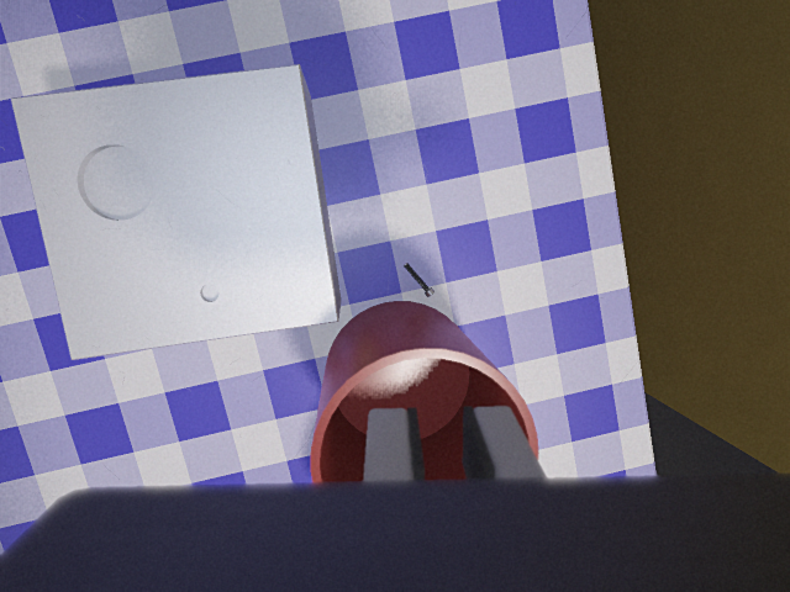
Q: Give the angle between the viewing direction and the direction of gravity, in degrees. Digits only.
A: 10
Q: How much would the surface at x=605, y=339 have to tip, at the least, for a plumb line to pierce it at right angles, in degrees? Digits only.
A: 0
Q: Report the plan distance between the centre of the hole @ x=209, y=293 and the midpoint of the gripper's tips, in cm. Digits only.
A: 7.3
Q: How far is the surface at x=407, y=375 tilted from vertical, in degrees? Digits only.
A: 90
